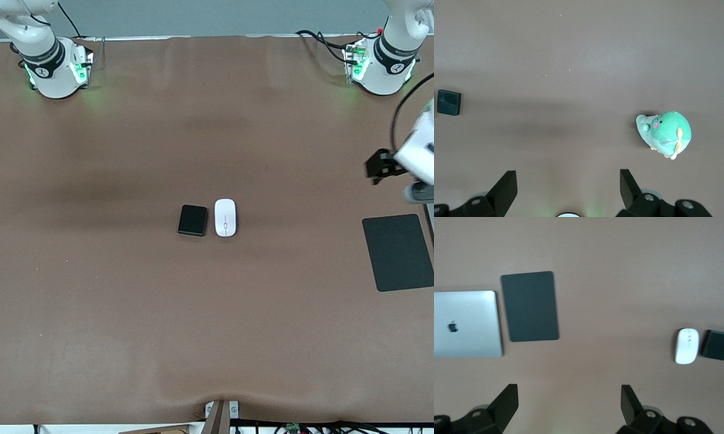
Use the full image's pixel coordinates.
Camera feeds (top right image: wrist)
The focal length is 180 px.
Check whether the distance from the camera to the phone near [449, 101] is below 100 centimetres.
Yes
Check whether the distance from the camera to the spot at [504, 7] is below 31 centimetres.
No
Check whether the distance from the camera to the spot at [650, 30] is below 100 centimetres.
Yes
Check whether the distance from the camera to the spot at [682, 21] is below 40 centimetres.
No
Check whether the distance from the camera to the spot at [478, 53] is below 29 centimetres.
No
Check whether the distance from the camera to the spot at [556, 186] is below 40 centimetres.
No
